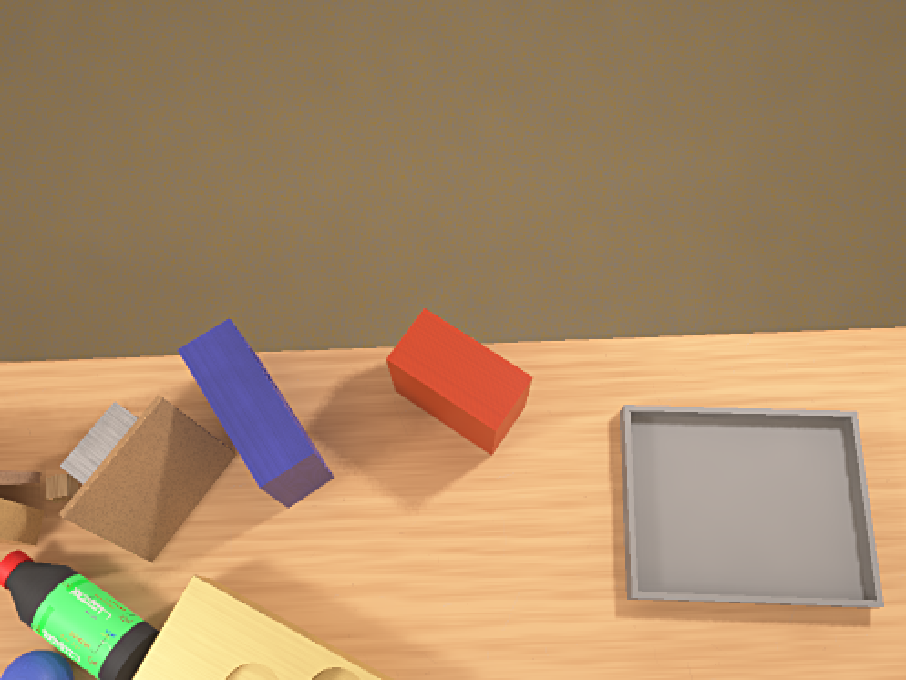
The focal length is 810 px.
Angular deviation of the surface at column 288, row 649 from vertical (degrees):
90
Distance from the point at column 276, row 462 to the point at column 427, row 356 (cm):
14.7
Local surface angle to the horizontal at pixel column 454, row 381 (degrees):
0
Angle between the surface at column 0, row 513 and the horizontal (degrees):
90
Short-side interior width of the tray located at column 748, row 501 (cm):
15.4
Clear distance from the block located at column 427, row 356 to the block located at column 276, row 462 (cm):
8.8
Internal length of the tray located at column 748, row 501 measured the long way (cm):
19.2
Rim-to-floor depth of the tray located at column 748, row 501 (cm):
1.7
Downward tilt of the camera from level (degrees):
70
